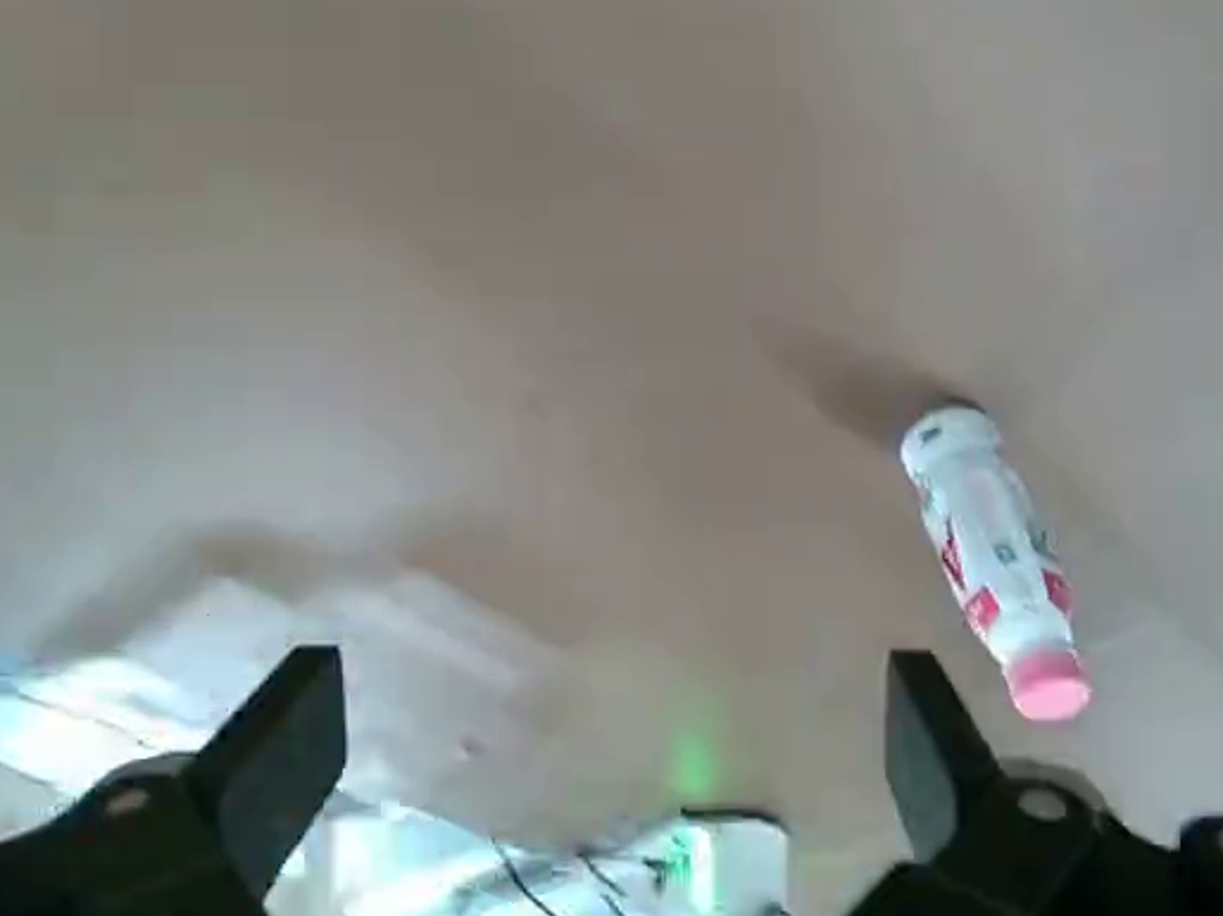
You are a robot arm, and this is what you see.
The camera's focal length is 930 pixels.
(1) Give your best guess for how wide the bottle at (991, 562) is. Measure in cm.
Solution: 6.6 centimetres
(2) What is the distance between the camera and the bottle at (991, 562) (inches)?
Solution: 21.2 inches
